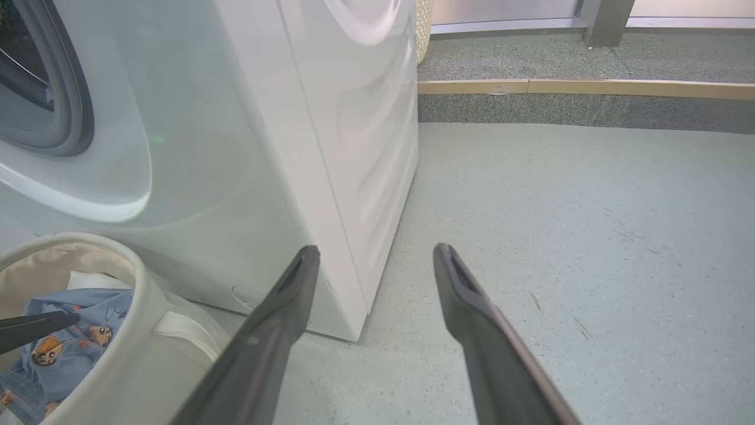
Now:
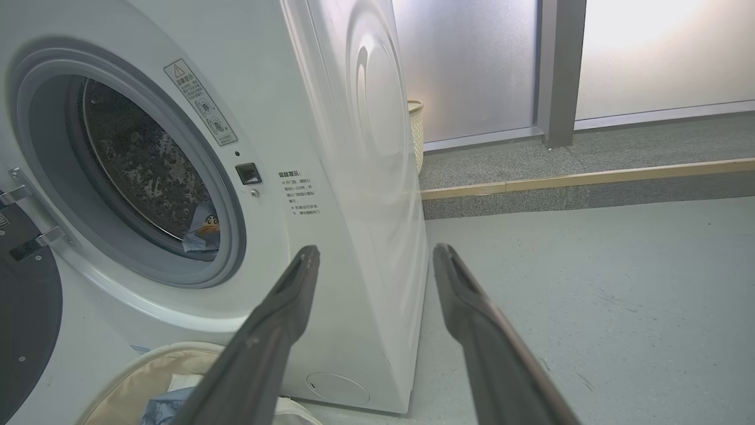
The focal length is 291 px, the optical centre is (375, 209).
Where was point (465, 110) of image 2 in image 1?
out of view
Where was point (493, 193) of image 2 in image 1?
[509, 93]
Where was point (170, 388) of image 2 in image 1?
[69, 287]
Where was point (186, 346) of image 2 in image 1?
[74, 237]
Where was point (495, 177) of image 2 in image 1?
[515, 73]
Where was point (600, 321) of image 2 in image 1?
[612, 260]
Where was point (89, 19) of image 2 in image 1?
out of view
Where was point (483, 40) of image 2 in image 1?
out of view
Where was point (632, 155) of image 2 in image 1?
[691, 66]
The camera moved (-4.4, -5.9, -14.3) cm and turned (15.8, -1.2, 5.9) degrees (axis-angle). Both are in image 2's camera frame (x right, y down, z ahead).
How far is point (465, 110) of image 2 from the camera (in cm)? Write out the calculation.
Match in image 1: out of view, so can't triangulate
Depth ≈ 107.3 cm
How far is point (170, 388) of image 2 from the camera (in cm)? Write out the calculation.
Match in image 1: (69, 287)
Lens distortion: too large to triangulate
Depth ≈ 48.2 cm
